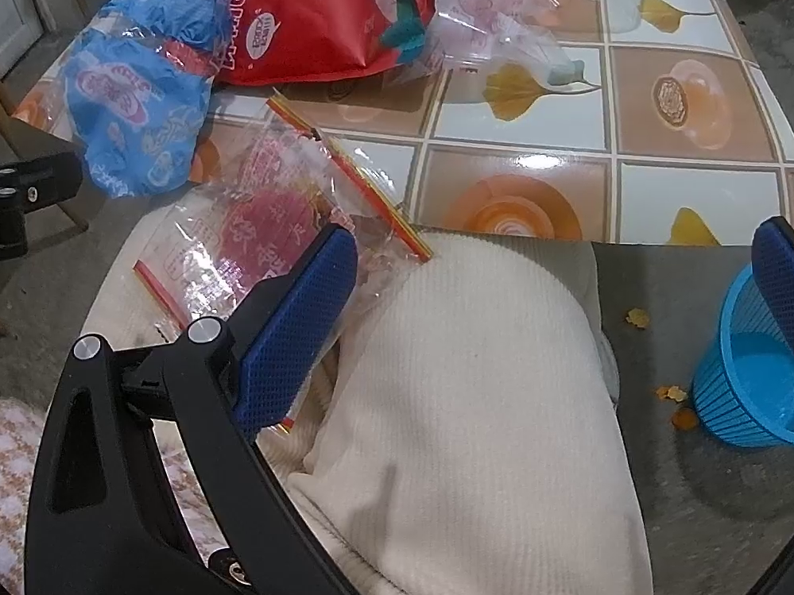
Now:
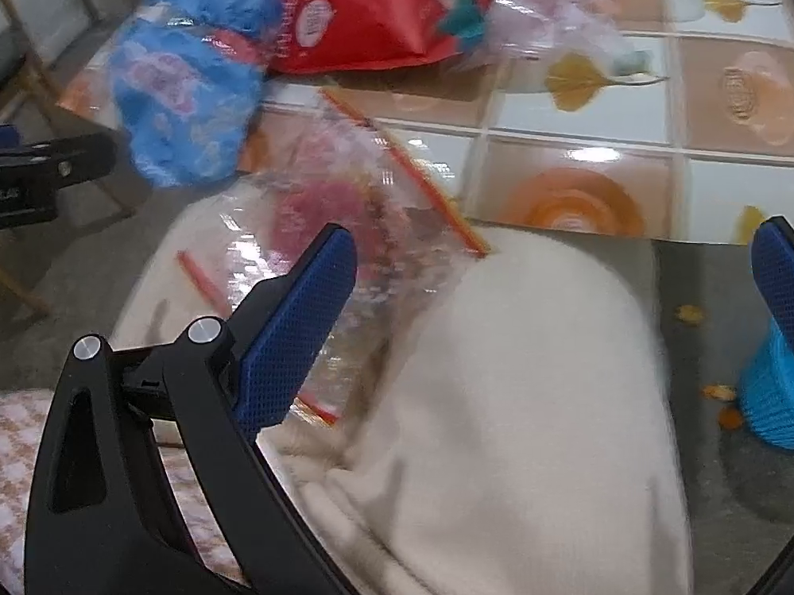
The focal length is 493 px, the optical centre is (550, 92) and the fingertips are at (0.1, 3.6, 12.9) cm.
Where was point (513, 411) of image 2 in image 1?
[458, 412]
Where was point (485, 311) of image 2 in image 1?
[430, 315]
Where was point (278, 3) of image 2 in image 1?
[227, 15]
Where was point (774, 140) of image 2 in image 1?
[708, 145]
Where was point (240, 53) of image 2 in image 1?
[190, 64]
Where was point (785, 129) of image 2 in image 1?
[719, 135]
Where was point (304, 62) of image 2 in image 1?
[252, 74]
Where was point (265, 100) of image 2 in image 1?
[213, 111]
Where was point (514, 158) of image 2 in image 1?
[455, 166]
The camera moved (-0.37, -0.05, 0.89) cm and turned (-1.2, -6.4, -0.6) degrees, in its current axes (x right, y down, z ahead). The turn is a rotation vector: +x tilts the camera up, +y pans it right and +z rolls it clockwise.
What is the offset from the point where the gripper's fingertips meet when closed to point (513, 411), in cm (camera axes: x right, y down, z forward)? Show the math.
Same point in image 1: (458, 412)
Lens distortion: too large to triangulate
Estimated depth ~ 16.3 cm
Right of the camera ~ -1.4 cm
Down from the camera ~ 12.5 cm
From the fingertips = (right, down, depth) - fingertips = (-1.4, 12.5, 16.3) - (0.1, 3.6, 12.9) = (-1.5, 8.9, 3.4) cm
If I closed now, would that point be between the fingertips? no
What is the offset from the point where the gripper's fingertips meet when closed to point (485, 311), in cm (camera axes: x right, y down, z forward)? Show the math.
Same point in image 1: (430, 315)
Lens distortion: too large to triangulate
Estimated depth ~ 19.2 cm
Right of the camera ~ -2.7 cm
Down from the camera ~ 9.3 cm
From the fingertips = (right, down, depth) - fingertips = (-2.7, 9.3, 19.2) - (0.1, 3.6, 12.9) = (-2.8, 5.7, 6.3) cm
If I closed now, would that point be between the fingertips? no
